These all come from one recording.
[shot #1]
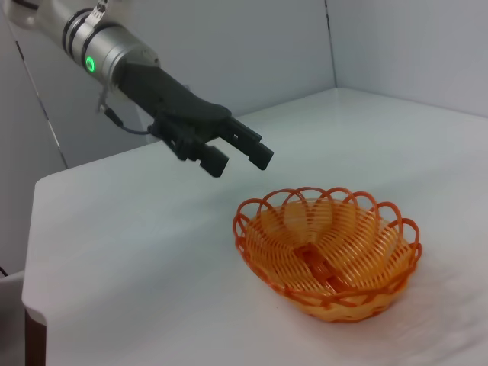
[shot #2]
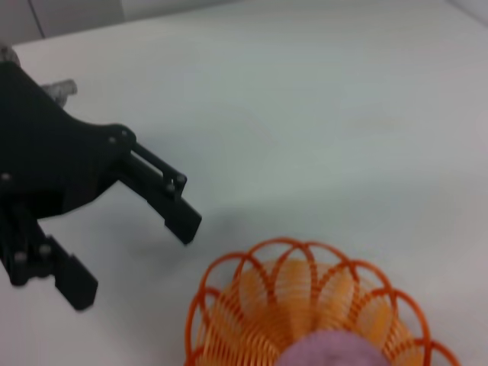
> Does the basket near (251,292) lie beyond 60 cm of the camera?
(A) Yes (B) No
(B) No
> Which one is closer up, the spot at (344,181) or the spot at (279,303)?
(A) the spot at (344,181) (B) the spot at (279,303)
(B) the spot at (279,303)
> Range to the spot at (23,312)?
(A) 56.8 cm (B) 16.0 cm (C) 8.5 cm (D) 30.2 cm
(D) 30.2 cm
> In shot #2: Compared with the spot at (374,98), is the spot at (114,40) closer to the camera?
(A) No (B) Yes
(A) No
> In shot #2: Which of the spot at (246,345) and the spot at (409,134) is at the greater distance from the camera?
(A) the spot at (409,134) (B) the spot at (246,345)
(A) the spot at (409,134)
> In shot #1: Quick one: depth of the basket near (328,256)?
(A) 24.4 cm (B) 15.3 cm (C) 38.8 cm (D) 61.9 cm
(C) 38.8 cm
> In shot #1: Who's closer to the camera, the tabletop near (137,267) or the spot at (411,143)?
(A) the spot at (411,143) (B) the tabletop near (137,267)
(B) the tabletop near (137,267)
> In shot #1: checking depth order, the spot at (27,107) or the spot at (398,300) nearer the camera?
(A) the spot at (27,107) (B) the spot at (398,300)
(B) the spot at (398,300)
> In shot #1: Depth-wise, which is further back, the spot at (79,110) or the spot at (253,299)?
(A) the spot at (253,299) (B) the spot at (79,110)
(B) the spot at (79,110)
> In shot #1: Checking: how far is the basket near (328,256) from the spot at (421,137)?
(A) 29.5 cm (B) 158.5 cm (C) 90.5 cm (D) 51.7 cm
(A) 29.5 cm
